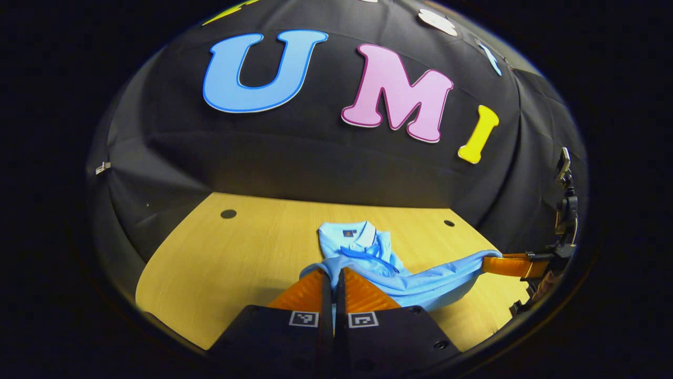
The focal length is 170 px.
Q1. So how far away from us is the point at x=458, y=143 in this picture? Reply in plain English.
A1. The distance from the camera to the point at x=458, y=143 is 47.9 cm.

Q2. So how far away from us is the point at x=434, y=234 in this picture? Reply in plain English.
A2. The distance from the camera to the point at x=434, y=234 is 46.7 cm.

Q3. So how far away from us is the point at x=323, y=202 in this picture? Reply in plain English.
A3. The distance from the camera to the point at x=323, y=202 is 57.9 cm.

